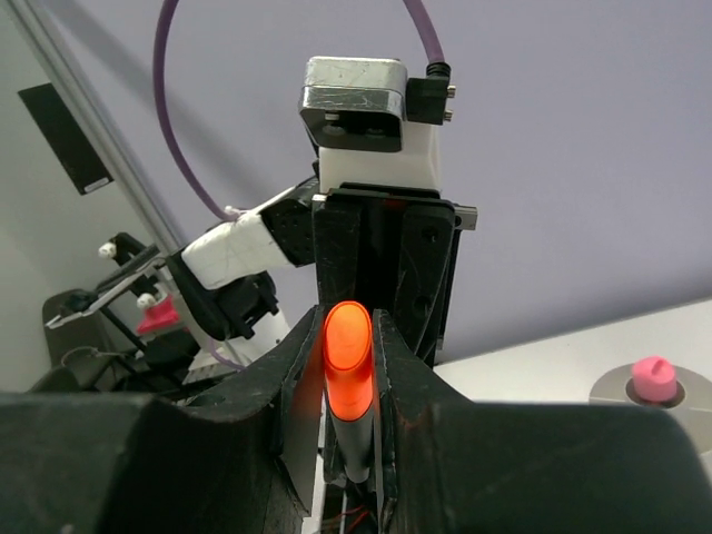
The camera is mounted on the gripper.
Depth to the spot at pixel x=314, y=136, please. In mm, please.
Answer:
195
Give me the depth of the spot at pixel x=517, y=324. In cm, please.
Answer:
85.3
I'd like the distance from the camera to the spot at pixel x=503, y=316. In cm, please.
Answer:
84.6
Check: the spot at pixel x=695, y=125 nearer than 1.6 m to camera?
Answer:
Yes
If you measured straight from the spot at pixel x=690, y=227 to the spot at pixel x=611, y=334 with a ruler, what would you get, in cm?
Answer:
23.0
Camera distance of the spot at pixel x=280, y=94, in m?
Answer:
0.653
